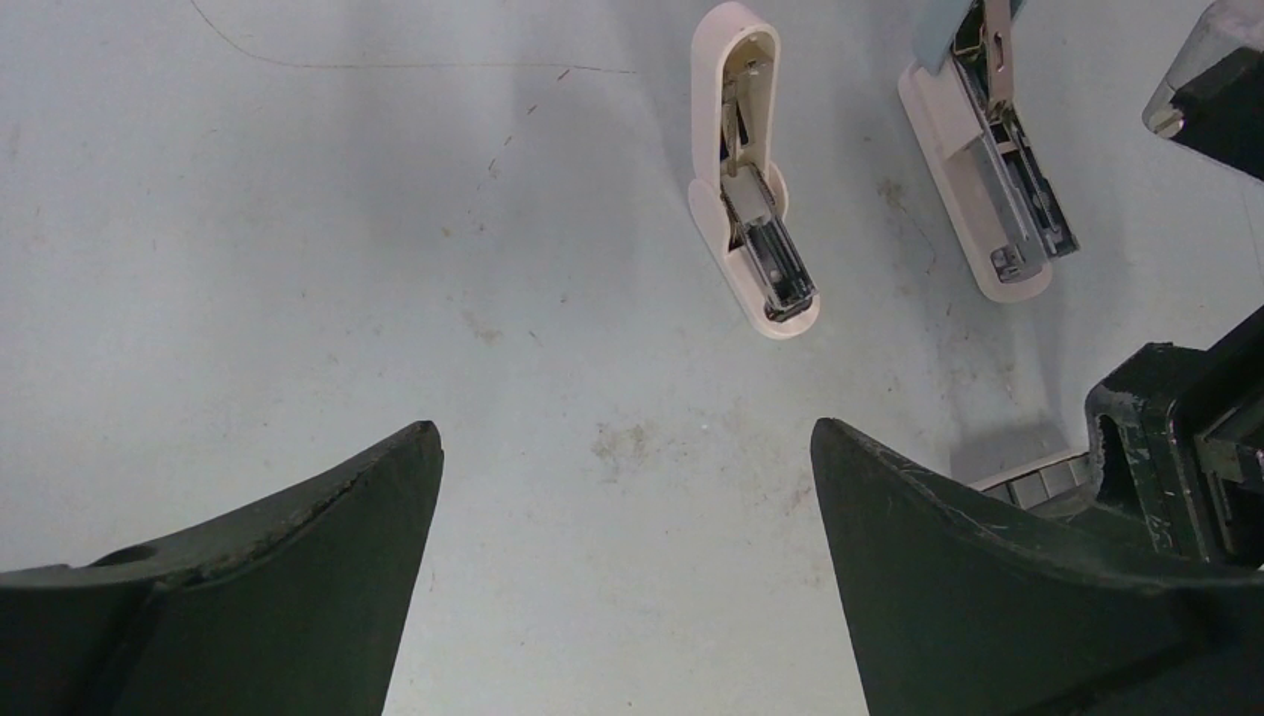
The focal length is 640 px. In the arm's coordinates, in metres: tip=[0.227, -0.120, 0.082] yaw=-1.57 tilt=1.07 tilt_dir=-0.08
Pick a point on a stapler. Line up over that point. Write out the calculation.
Stapler: pixel (993, 185)
Spot straight below the gripper: (598, 450)
Gap right in the image: about 0.146 m
Gap up in the image: about 0.097 m
Image right, in the arm's axes = (cos(yaw), sin(yaw)) = (cos(-1.57), sin(-1.57)) = (0.001, -1.000)
Image up, in the arm's axes = (-sin(yaw), cos(yaw)) = (1.000, 0.001)
Move = gap right * image right + gap up * image up = 0.146 * (0.001, -1.000) + 0.097 * (1.000, 0.001) = (0.097, -0.146) m
Goal = tip + move = (0.227, -0.120) + (0.097, -0.146) = (0.324, -0.266) m
Length of the move = sqrt(0.097^2 + (-0.146)^2) = 0.175 m
Lined up to begin with (within 0.02 m)? 0.175 >= 0.02, so no
